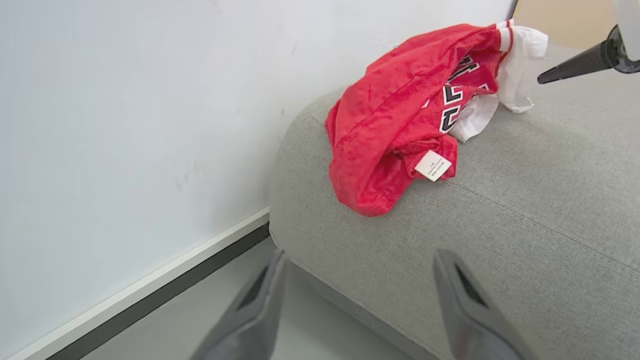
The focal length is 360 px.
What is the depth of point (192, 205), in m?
0.55
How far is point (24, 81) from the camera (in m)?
0.31
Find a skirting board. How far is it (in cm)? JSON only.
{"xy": [201, 252], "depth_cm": 59.5}
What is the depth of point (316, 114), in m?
0.47
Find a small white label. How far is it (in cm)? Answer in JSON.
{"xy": [433, 164], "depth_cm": 36.2}
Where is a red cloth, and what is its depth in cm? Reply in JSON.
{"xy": [385, 126], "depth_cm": 37.0}
